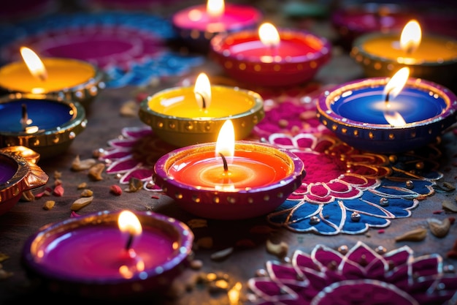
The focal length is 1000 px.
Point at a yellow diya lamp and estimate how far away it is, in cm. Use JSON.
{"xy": [200, 111], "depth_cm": 57.2}
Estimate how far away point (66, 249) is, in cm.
44.1
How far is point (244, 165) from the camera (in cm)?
50.4
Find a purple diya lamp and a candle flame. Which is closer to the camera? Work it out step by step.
Purple diya lamp: at (109, 254), depth ≈ 43.8 cm
Candle flame: at (202, 91), depth ≈ 56.2 cm
Comparison: 43.8 < 56.2
Closer: purple diya lamp
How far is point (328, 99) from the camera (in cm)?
56.9
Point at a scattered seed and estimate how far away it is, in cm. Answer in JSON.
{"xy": [412, 235], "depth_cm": 47.0}
